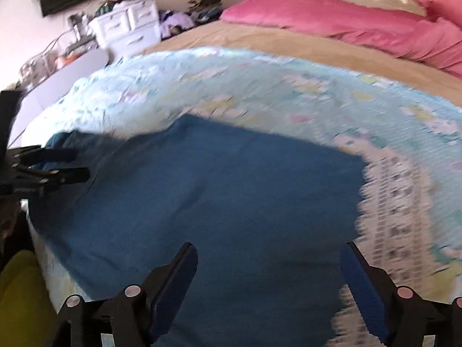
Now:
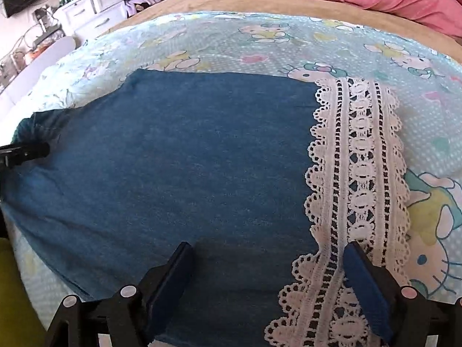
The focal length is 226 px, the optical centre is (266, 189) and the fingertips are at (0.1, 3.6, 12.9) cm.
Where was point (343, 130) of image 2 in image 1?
[385, 206]
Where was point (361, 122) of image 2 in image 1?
[401, 201]
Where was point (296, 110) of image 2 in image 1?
[344, 184]
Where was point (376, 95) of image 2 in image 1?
[416, 176]
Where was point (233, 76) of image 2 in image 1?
[284, 139]
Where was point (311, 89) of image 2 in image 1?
[358, 164]
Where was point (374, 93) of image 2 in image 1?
[414, 174]
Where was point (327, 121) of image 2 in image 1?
[371, 198]
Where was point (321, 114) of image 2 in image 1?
[366, 190]
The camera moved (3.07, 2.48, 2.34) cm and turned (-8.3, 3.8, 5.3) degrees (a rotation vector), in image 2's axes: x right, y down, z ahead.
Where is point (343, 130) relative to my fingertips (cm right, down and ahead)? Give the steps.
In image 1: (385, 206)
Lens distortion: too large to triangulate
Estimated depth ≈ 14.5 cm
Right of the camera ≈ 5.2 cm
Down from the camera ≈ -4.1 cm
From the fingertips = (right, down, depth) - fingertips = (5.2, -4.1, 14.5) - (0.1, 3.6, 12.9) = (5.1, -7.7, 1.6) cm
Between the fingers? no
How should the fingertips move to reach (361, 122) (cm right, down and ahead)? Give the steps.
In image 1: (401, 201)
Lens distortion: too large to triangulate
Estimated depth ≈ 14.3 cm
Right of the camera ≈ 6.6 cm
Down from the camera ≈ -4.7 cm
From the fingertips = (right, down, depth) - fingertips = (6.6, -4.7, 14.3) - (0.1, 3.6, 12.9) = (6.5, -8.3, 1.4) cm
Between the fingers? no
